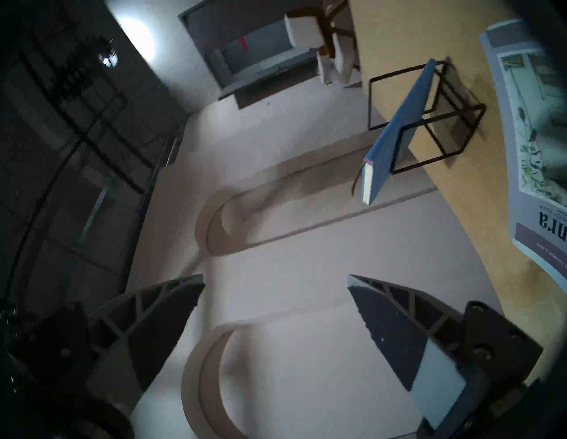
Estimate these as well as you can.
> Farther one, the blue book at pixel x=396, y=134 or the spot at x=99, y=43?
That would be the spot at x=99, y=43.
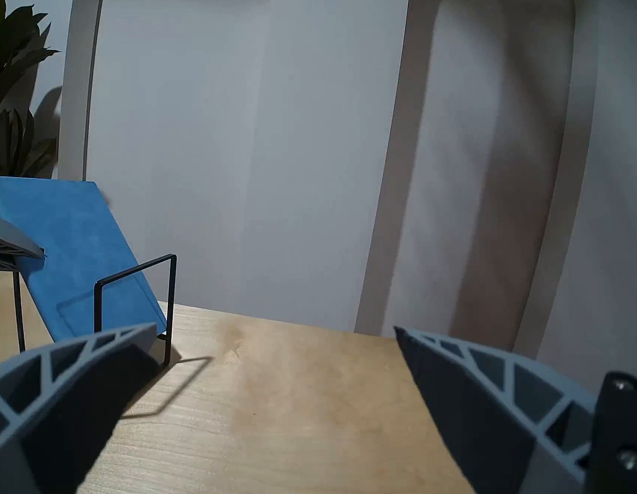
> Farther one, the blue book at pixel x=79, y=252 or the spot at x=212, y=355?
That would be the spot at x=212, y=355.
